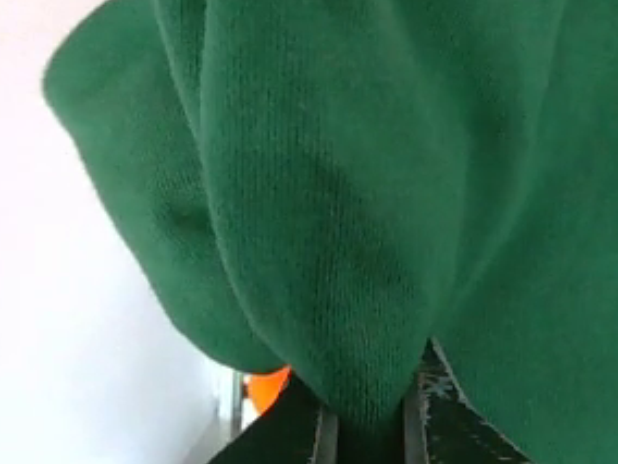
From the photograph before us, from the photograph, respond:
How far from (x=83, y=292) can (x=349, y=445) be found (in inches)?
13.78

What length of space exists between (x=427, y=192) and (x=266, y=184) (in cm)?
2.3

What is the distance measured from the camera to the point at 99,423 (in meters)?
0.462

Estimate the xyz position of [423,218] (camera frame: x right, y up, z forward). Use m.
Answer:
(0.015, 0.001, 0.112)

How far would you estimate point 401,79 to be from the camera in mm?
109

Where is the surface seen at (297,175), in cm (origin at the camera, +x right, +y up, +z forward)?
(-0.2, 0.7, 10.3)

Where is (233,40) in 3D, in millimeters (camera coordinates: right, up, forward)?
(-9, 22, 101)

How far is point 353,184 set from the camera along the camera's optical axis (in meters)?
0.104

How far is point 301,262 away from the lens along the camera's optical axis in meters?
0.104

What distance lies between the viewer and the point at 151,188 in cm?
13.2

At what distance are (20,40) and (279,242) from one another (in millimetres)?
301

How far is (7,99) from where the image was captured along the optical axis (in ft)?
1.214

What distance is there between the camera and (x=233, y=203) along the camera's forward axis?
10.5cm

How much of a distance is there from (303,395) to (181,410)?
42.7 cm

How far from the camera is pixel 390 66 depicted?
10.7 cm

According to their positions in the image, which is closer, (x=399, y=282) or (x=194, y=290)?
(x=399, y=282)

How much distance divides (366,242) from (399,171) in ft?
0.035

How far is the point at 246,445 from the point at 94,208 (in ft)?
1.138

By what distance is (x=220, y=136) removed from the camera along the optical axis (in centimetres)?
10.4
